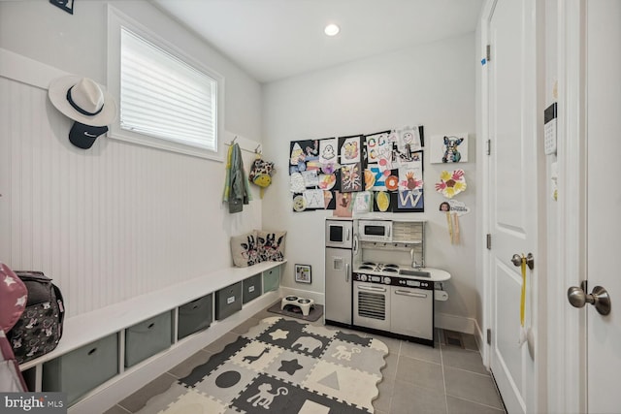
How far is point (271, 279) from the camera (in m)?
2.942
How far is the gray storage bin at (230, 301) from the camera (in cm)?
225.4
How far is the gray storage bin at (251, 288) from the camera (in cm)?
260.5
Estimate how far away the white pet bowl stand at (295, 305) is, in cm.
275.0
